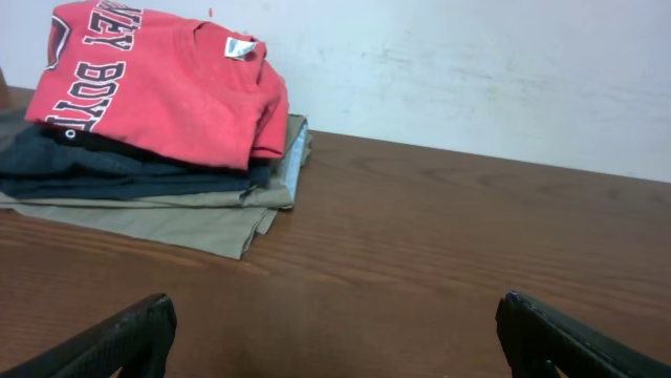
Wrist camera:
**Question:** Need the vertical delta between the gripper's pointing axis and the cloth located at column 143, row 85 in end-effector coordinates. [centimetres] No need to be exact.
**Answer:** 2 cm up

**Question:** Tell the distance of the fingers tips to the navy garment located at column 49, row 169. [centimetres] No need to be exact.
**Answer:** 36 cm

**Question:** left or right of the gripper, the cloth located at column 143, row 85?
**Answer:** left

